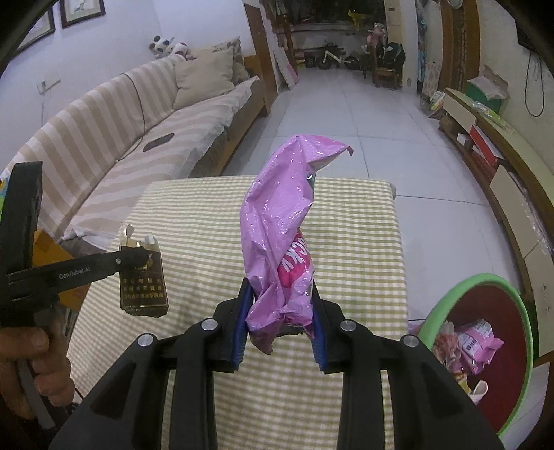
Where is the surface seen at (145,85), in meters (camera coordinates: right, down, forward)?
(-0.853, -0.954, 0.918)

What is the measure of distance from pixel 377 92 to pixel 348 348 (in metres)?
2.823

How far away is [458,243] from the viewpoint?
0.690 m

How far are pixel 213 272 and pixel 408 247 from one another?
76.1 centimetres

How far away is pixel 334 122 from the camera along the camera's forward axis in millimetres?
1459

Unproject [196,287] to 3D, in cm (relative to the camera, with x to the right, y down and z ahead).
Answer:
(-11.2, 7.5, 27.3)

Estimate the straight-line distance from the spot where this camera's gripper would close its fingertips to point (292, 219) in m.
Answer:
0.046

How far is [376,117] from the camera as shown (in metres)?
1.470

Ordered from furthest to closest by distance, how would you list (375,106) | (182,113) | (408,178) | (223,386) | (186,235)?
(375,106)
(182,113)
(408,178)
(186,235)
(223,386)

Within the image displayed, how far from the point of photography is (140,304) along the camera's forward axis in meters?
0.162

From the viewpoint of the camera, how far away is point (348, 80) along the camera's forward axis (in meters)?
2.373

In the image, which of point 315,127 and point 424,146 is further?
point 315,127

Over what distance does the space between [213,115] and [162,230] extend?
807 mm

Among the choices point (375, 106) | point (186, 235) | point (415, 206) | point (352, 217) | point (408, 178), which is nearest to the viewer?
point (352, 217)

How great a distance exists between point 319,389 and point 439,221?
3.121ft

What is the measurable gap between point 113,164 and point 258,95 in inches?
44.20

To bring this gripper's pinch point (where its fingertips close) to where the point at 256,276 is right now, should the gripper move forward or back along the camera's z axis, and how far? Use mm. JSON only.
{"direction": "back", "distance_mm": 20}

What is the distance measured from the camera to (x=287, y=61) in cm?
222.8

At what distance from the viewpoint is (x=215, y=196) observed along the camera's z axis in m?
0.383

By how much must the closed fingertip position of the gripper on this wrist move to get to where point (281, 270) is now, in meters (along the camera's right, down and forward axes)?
(0.001, -0.017, -0.019)

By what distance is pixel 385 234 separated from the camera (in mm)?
277

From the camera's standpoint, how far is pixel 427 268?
26.18 inches

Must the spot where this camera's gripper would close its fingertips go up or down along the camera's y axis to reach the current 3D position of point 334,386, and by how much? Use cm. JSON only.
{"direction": "down", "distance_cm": 12.3}

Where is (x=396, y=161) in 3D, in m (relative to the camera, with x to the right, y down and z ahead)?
(0.705, -0.426, 1.068)

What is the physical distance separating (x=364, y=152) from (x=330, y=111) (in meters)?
0.740

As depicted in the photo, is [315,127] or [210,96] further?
[315,127]

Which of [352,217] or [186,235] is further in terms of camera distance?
[186,235]
